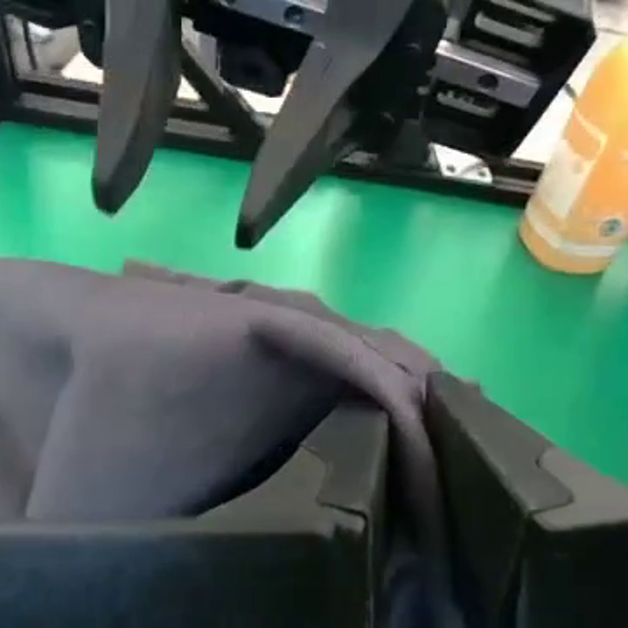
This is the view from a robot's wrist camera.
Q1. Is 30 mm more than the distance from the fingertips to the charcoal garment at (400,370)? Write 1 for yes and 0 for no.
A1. 1

